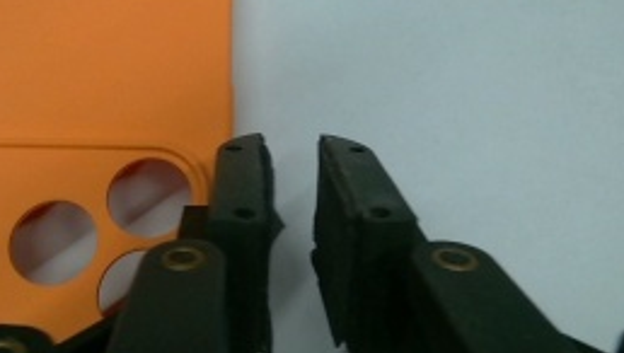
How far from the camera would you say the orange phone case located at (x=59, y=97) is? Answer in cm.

11.0

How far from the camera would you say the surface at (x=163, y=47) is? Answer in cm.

12.0

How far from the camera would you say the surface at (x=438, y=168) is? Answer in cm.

13.2

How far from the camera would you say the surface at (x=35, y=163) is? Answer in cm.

10.3

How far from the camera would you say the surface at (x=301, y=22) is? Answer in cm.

14.2

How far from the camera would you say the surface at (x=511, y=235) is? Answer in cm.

12.9

